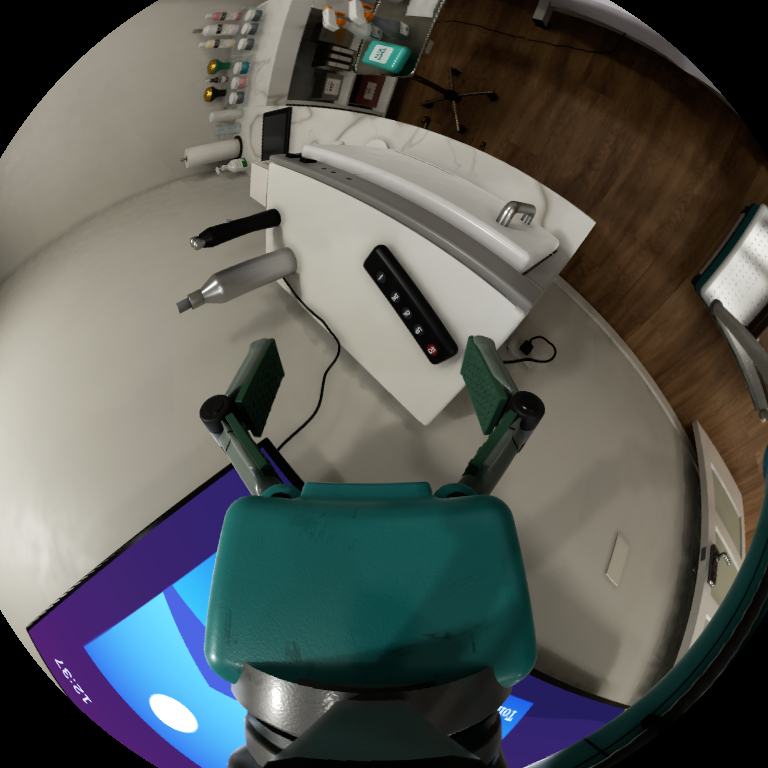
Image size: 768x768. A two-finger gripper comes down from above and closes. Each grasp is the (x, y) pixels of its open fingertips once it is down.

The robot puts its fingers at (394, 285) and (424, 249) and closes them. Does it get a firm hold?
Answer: No

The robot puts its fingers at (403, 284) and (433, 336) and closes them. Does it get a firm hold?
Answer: No

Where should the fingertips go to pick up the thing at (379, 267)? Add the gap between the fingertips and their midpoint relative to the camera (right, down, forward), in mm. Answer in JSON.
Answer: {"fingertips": [[396, 320], [427, 272]], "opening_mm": 82, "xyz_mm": [30, -95, 288]}

